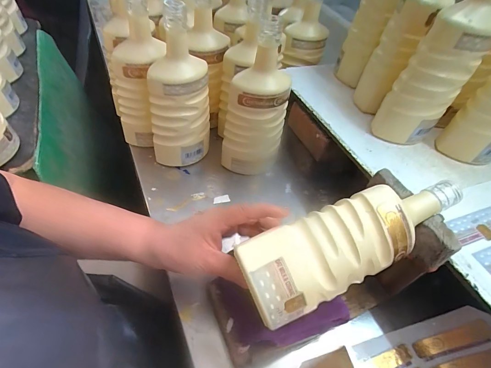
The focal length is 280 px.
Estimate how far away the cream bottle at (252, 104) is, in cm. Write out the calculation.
Edges: (274, 16), (243, 174)
Actual span ~ 26.4 cm
Span in the image = sqrt((274 - 243)**2 + (174 - 16)**2) = 161 px
Depth = focal length * actual span / span in the image = 280 * 26.4 / 161 = 45.9 cm
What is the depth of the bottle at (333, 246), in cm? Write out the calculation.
Edges: (249, 291), (457, 185)
Actual span ~ 23.8 cm
Span in the image = sqrt((457 - 249)**2 + (291 - 185)**2) = 233 px
Depth = focal length * actual span / span in the image = 280 * 23.8 / 233 = 28.6 cm
